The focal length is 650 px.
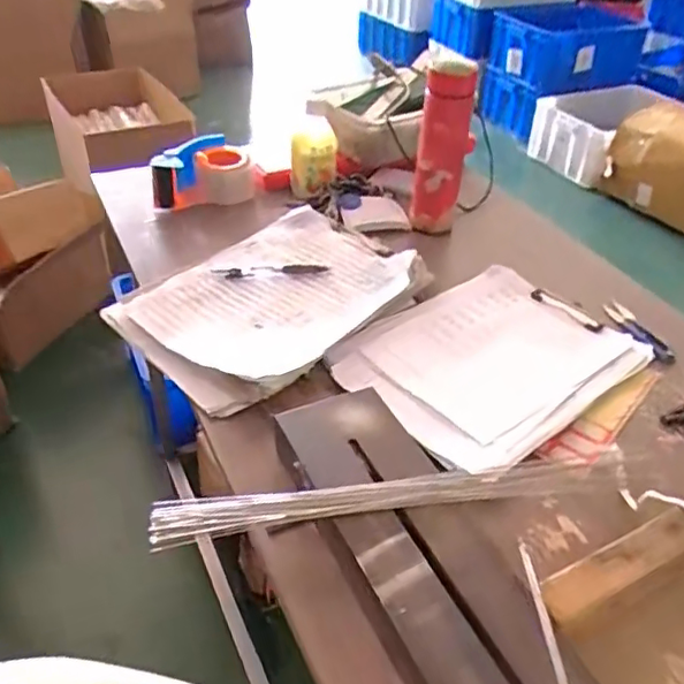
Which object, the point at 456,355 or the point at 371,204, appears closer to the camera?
the point at 456,355

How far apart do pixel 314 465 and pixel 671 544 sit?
0.926ft

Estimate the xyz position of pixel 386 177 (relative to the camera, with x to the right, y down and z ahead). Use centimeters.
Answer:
(6.9, -25.6, 101.5)

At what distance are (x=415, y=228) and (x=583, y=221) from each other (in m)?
1.411

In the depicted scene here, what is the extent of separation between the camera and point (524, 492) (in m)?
0.525

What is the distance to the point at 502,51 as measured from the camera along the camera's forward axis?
7.208 feet

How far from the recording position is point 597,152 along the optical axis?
211.7cm

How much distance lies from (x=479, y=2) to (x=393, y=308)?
2.113 metres

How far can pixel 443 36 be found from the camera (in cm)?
251.6

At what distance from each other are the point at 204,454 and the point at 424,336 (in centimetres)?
69.7

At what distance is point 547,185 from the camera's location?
207.8 cm

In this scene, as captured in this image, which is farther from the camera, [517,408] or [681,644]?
[517,408]

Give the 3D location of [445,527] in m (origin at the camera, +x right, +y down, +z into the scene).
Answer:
(0.080, 0.144, 0.505)

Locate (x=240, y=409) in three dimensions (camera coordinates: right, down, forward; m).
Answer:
(-0.099, 0.065, 0.632)

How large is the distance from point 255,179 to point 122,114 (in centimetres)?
113.6

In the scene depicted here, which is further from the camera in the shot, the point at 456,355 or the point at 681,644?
the point at 456,355

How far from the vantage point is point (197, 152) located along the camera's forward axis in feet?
2.915

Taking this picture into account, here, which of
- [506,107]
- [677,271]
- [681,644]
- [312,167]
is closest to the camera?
[681,644]

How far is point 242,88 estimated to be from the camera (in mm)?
2266

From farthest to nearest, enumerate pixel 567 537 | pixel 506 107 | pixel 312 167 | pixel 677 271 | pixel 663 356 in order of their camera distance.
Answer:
pixel 506 107 > pixel 677 271 > pixel 312 167 > pixel 663 356 > pixel 567 537

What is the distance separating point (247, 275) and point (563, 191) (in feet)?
5.275

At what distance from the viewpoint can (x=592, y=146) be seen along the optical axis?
6.966 feet

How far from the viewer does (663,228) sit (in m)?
2.047
